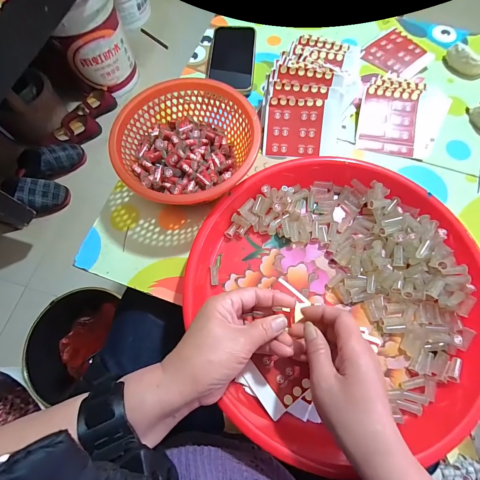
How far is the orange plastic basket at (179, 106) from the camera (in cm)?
35.3
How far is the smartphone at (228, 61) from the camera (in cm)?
45.7
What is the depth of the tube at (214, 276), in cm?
33.1
